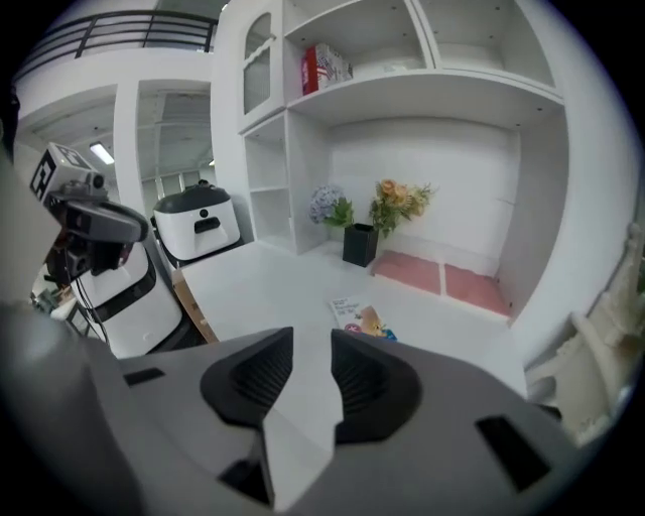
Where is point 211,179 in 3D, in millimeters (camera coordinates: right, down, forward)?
(-3862, -2860, 4588)

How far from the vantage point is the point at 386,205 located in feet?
1.184

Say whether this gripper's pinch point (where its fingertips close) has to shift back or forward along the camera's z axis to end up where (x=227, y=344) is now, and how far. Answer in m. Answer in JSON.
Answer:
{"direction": "back", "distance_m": 0.036}

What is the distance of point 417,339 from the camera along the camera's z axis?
0.781 feet

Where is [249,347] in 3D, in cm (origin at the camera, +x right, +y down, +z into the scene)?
(-3.6, 4.9, 7.2)

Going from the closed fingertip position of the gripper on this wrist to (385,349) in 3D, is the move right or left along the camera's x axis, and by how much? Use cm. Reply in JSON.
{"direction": "right", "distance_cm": 4.3}

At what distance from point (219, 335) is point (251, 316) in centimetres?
7.7

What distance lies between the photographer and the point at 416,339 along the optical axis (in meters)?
0.239

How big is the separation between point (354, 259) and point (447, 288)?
296 mm

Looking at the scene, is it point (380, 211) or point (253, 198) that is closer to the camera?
point (380, 211)

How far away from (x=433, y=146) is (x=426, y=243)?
1.086 feet

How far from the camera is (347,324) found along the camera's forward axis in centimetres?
28.2

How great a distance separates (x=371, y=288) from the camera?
385mm

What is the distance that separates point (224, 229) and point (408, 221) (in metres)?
1.046

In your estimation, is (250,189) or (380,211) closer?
(380,211)

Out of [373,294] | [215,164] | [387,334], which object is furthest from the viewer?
[215,164]

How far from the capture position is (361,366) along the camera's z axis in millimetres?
69

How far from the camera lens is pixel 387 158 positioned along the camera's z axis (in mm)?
455

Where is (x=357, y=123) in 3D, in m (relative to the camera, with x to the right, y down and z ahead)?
(0.156, -0.509, 0.456)

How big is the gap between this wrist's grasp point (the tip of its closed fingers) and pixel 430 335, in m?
0.288

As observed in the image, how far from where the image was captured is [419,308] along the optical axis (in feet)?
1.002

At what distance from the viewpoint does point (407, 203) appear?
318 millimetres

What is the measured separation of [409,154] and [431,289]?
1.428 ft

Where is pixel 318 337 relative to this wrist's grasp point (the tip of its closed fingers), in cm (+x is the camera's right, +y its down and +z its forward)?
(1.2, 9.5, 15.6)

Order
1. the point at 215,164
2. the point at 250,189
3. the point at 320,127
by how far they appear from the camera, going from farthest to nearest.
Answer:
the point at 215,164, the point at 250,189, the point at 320,127

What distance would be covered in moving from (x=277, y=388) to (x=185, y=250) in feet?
3.311
